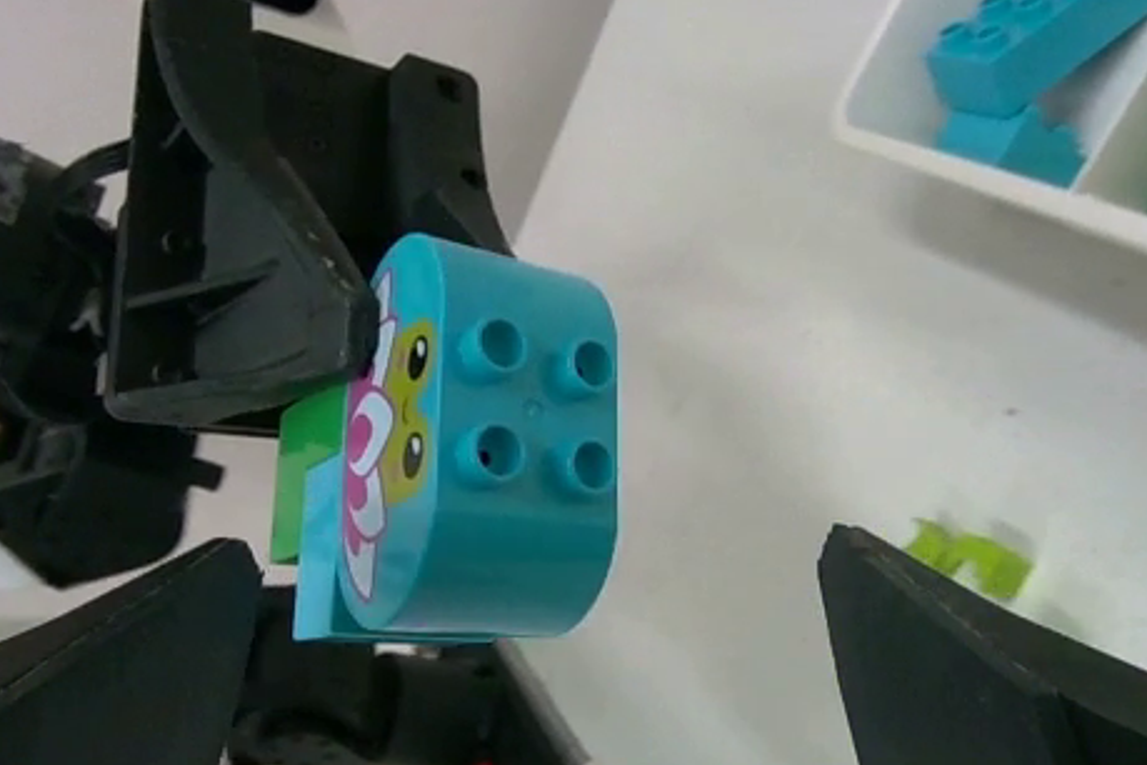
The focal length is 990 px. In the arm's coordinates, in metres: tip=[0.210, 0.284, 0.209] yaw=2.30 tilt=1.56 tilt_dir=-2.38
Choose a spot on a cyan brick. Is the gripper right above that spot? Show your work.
Cyan brick: pixel (493, 443)
Spot straight below the gripper: (537, 552)
Offset right in the image ~ 0.009 m, ignoring height (the point only appears left of the landing spot because of the viewpoint)
Offset up in the image ~ 0.009 m
Image right, in the arm's axes = (cos(yaw), sin(yaw)) = (cos(2.30), sin(2.30)) = (-0.666, 0.746)
Image up, in the arm's axes = (-sin(yaw), cos(yaw)) = (-0.746, -0.666)
Move = offset right * image right + offset up * image up = 0.009 * (-0.666, 0.746) + 0.009 * (-0.746, -0.666) = (-0.013, 0.001) m
Goal = tip + move = (0.210, 0.284) + (-0.013, 0.001) = (0.197, 0.285) m
Length of the move = sqrt((-0.013)**2 + 0.001**2) = 0.013 m
Lined up (within 0.02 m)? 0.013 < 0.02, so yes
